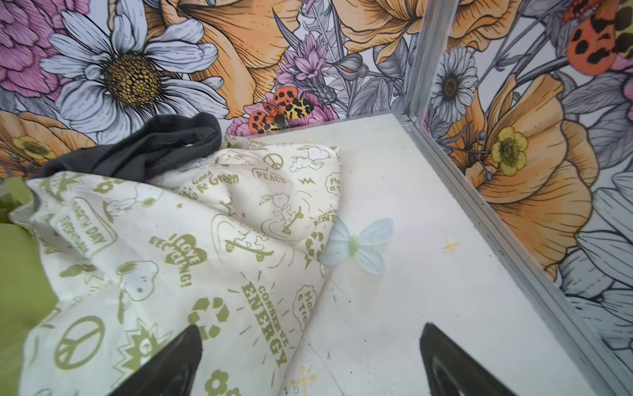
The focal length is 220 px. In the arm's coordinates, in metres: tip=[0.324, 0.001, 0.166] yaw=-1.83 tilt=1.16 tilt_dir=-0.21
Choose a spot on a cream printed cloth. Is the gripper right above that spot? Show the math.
Cream printed cloth: at (198, 248)
Spot straight below the gripper: (326, 376)
Error right in the picture ≈ -0.109 m
Error up in the picture ≈ 0.086 m
Picture right, in the arm's axes = (cos(yaw), sin(yaw)) = (cos(-1.83), sin(-1.83)) = (-0.256, -0.967)
Picture up, in the arm's axes = (-sin(yaw), cos(yaw)) = (0.967, -0.256)
Move = error right * picture right + error up * picture up = -0.109 * (-0.256, -0.967) + 0.086 * (0.967, -0.256) = (0.111, 0.083) m
Target = tip + move = (0.324, 0.001) + (0.111, 0.083) = (0.435, 0.084) m
Distance to move = sqrt(0.111^2 + 0.083^2) = 0.139 m
Lined up (within 0.02 m)? 0.139 >= 0.02, so no
